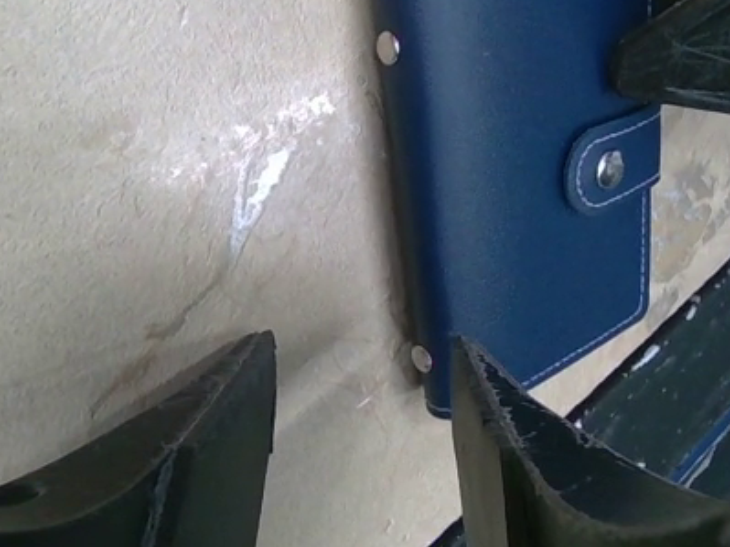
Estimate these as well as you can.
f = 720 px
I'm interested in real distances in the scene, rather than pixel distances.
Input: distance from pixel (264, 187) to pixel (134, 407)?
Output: That's roughly 5.0 cm.
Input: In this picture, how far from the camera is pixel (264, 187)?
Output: Approximately 14.5 cm.
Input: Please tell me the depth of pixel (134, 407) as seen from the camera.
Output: Estimated at 14.4 cm.
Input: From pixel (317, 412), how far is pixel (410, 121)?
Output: Best guess: 7.1 cm.
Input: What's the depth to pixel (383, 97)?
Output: 15.2 cm, roughly.
